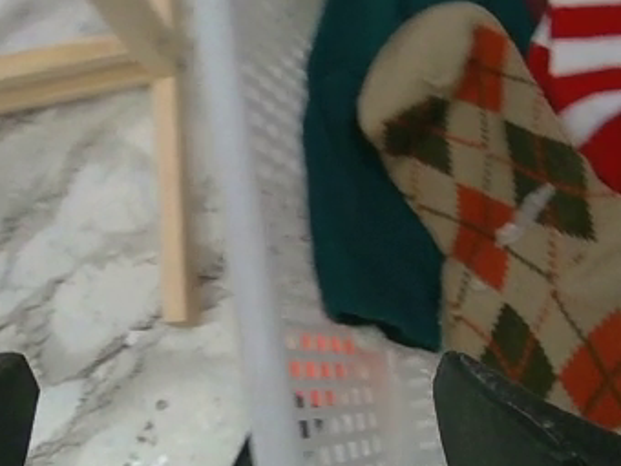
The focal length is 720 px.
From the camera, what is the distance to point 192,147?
37.0 centimetres

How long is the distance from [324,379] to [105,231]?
165 millimetres

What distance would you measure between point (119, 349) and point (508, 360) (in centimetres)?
18.7

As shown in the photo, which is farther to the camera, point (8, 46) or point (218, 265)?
point (8, 46)

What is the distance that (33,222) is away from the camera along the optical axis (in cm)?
37.8

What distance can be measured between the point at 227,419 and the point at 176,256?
0.266 ft

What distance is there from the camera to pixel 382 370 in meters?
0.310

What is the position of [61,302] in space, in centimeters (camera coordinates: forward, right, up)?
(36.4, -13.0, -3.6)

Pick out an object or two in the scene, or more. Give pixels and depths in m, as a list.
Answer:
- dark teal sock (355, 229): 0.291 m
- brown argyle sock (526, 256): 0.283 m

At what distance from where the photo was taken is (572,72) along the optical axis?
294 millimetres

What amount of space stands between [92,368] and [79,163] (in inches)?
4.36

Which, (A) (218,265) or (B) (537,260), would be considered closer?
(B) (537,260)

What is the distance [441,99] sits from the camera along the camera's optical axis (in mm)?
308

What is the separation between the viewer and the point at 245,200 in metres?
0.246

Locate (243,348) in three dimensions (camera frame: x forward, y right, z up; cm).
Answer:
(23.6, -2.2, -3.8)

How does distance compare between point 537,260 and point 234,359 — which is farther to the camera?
point 234,359

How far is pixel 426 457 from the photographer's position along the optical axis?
31.2cm

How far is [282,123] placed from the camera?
287 mm
